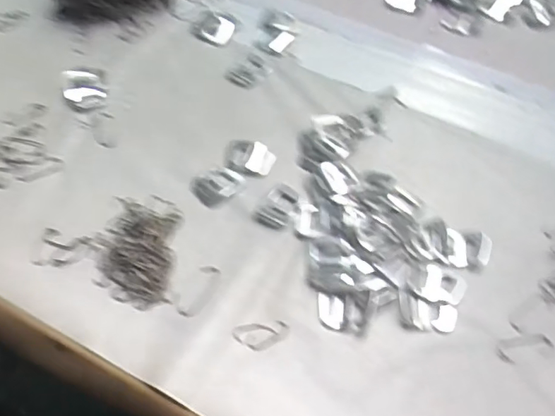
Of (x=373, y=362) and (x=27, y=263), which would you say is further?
(x=27, y=263)

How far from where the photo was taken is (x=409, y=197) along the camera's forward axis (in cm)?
50.2

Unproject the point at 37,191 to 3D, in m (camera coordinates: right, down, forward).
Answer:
(-0.228, -0.016, 0.504)

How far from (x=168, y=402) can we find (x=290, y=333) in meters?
0.107

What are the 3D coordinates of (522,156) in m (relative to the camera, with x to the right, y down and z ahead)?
(0.245, -0.052, 0.530)

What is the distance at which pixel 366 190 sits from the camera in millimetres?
499

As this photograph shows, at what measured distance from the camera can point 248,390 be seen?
1.325 ft

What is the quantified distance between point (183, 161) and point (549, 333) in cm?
35.8

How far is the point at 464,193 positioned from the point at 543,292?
112 millimetres

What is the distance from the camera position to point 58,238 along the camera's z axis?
473mm

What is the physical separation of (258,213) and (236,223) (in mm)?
22

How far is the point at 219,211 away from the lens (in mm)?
491

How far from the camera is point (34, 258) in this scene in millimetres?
462

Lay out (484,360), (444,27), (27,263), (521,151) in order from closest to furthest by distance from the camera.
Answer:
(484,360), (27,263), (521,151), (444,27)

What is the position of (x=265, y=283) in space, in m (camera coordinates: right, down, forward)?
(-0.010, 0.064, 0.448)

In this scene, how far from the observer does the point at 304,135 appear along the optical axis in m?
0.538

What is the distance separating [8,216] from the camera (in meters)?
0.487

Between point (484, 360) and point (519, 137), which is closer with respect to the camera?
point (484, 360)

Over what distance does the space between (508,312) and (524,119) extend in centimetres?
23.0

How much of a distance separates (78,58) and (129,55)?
5.6cm

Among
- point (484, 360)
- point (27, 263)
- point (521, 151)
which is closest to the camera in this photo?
point (484, 360)

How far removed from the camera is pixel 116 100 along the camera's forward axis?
571mm

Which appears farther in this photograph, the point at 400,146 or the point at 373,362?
the point at 400,146
